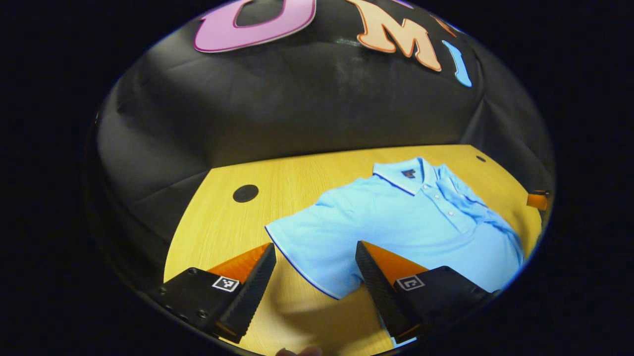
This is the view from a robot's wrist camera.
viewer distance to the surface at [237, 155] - 34.6 cm
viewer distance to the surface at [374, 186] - 27.8 cm
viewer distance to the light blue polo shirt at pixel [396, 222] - 20.9 cm
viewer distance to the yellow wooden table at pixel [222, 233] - 19.7 cm
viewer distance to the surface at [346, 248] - 17.8 cm
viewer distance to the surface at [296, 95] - 28.0 cm
